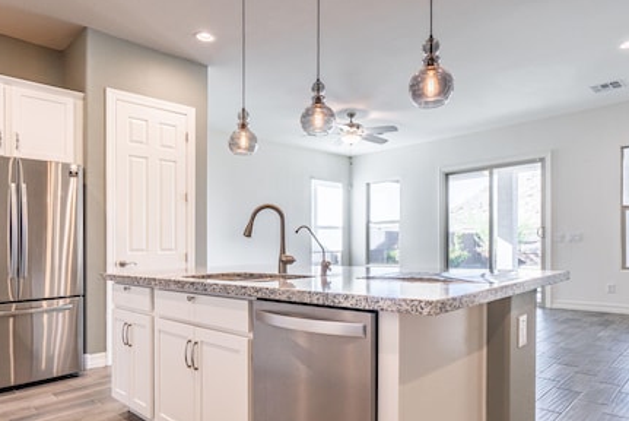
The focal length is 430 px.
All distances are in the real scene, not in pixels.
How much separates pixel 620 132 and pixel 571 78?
1570mm

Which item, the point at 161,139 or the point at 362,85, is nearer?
the point at 161,139

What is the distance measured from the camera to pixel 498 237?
23.3ft

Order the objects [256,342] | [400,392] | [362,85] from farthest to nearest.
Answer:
[362,85]
[256,342]
[400,392]

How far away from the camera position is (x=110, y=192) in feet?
12.5

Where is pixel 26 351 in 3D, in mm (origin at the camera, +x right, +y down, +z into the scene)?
(-2135, 1054, 3234)

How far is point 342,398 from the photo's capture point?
134cm

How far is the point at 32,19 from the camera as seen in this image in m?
3.74

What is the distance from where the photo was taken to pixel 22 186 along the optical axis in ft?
10.9

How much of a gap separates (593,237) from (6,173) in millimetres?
6817

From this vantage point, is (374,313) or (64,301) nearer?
(374,313)

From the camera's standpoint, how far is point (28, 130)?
140 inches

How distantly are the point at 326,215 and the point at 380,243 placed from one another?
4.17 ft

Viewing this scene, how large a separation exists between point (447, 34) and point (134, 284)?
3.31 meters

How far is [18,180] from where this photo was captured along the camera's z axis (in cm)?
329

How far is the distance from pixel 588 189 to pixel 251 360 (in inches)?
241

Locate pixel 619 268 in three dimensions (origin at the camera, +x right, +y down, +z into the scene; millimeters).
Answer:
(4175, 794, 5757)

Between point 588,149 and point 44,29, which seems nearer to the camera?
point 44,29

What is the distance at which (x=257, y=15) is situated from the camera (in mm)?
3629

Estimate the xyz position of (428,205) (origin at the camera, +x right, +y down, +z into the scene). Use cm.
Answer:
(213, -8, 800)

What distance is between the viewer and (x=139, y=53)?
4154mm

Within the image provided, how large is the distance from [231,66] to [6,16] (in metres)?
1.91

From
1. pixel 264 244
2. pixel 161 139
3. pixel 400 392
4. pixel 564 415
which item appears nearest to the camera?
pixel 400 392
